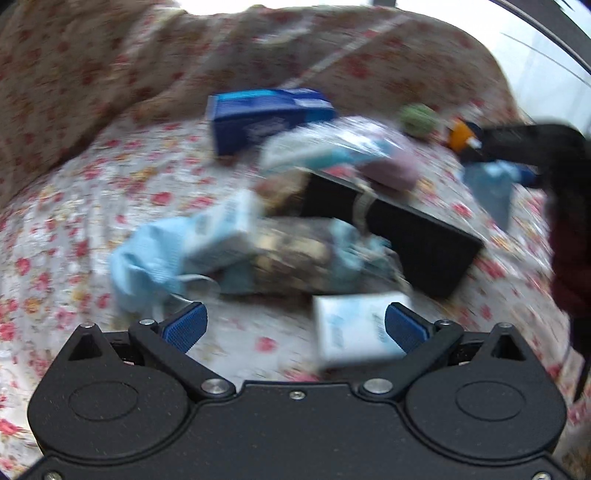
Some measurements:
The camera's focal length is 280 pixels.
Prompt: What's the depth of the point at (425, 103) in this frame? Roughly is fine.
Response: 43 centimetres.

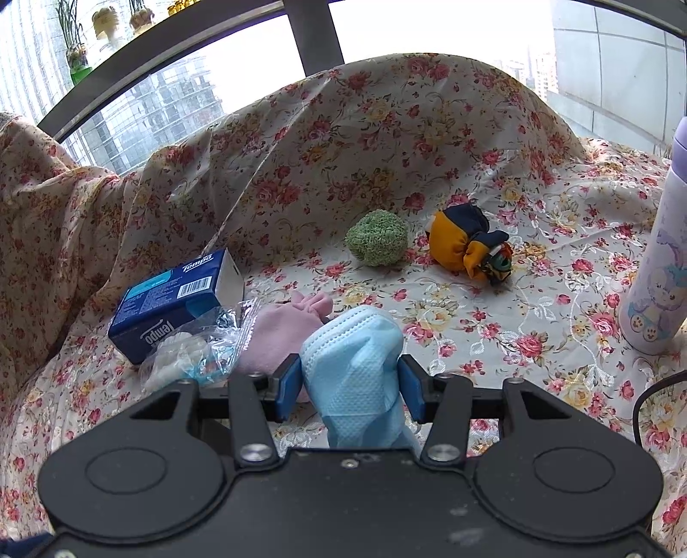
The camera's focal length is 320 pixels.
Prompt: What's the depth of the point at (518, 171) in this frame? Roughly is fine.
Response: 35 centimetres.

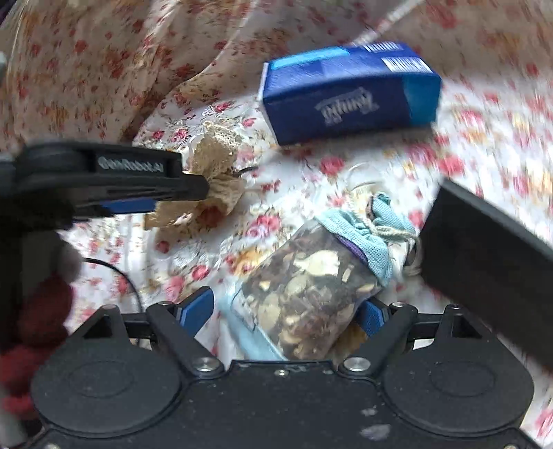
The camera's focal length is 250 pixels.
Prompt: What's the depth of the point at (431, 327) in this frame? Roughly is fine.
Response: 8 centimetres.

